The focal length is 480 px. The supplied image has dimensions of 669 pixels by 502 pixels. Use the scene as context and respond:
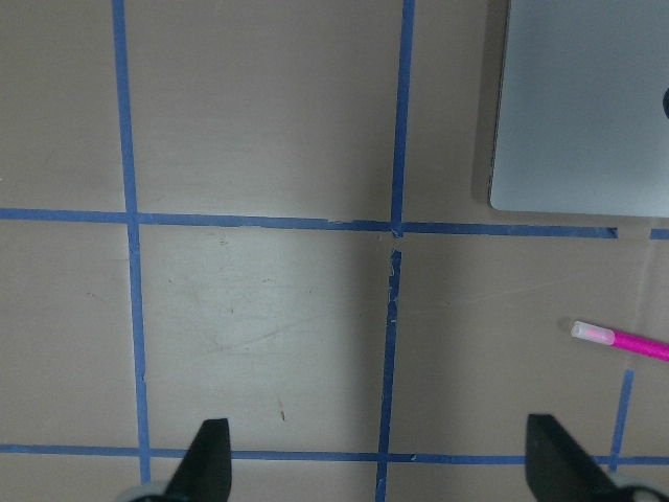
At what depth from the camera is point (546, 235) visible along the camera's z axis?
0.455m

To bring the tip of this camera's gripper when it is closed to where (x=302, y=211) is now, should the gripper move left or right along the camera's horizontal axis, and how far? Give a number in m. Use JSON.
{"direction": "left", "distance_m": 0.045}

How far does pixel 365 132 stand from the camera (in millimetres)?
430

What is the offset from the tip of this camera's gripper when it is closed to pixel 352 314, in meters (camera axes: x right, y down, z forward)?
(0.001, 0.004, 0.308)

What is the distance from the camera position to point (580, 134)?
429 mm

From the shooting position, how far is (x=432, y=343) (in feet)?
1.565

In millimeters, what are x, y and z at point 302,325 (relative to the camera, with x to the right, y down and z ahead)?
(-35, 74, 470)

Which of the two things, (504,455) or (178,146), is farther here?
(504,455)

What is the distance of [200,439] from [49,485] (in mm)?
501

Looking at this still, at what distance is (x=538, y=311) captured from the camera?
0.473 m

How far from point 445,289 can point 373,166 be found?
0.447 feet

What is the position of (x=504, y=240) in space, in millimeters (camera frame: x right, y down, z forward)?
(155, -9, 455)

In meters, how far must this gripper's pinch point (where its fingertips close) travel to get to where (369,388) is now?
0.337

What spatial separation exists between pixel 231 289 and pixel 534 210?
0.292 m

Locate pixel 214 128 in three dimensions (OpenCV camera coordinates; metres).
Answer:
(-0.110, -0.108, 0.427)

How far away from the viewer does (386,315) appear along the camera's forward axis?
1.540 feet

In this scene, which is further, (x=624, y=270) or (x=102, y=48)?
(x=624, y=270)

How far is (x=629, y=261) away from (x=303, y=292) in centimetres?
31.6

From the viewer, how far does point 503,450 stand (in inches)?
19.97

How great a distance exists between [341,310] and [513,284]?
0.550ft

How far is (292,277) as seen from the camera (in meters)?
0.459

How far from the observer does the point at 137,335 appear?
0.470 m

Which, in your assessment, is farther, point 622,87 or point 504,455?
point 504,455

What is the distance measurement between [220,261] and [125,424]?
0.655 ft

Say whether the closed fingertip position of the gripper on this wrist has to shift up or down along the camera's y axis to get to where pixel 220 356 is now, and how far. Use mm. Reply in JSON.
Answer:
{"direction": "down", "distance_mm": 46}
